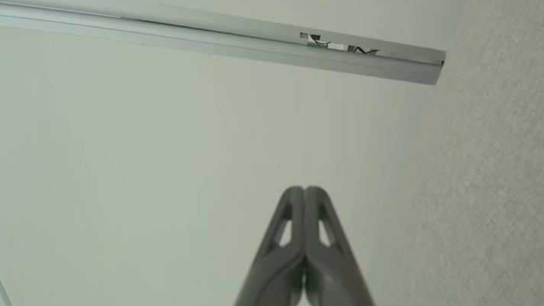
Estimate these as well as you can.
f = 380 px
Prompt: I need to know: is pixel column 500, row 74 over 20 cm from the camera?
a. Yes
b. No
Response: a.

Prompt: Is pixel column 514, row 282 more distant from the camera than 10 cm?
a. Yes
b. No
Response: a.

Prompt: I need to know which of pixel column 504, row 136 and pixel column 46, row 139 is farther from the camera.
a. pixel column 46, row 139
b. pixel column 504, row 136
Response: a.

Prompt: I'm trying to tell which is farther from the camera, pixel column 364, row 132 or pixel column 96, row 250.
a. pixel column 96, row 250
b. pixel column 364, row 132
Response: a.

